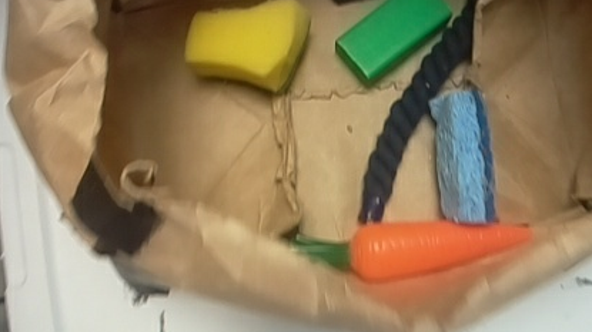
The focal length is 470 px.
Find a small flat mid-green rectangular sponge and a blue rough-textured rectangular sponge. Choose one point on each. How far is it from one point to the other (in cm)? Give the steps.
Small flat mid-green rectangular sponge: at (394, 29), depth ≈ 25.4 cm
Blue rough-textured rectangular sponge: at (462, 158), depth ≈ 23.3 cm
Offset across the image ≈ 8.0 cm
Depth offset = 25.4 - 23.3 = 2.1 cm
Distance = √(offset across the image² + depth offset²) = √(8.0² + 2.1²) = 8.3 cm
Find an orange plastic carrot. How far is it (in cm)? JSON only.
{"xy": [434, 250], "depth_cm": 23.4}
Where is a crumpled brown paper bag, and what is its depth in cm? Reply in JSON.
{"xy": [236, 262], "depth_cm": 13.8}
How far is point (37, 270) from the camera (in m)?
0.262
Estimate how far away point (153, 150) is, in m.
0.263
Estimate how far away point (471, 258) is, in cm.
23.4
